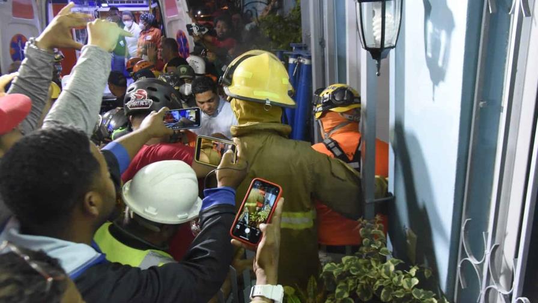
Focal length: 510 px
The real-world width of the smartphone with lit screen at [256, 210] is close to 67 mm.
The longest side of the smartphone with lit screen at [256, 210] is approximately 137 mm.
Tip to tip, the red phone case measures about 141 mm.
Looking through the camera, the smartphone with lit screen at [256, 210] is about 1066 mm away.
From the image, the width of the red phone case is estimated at 68 mm.
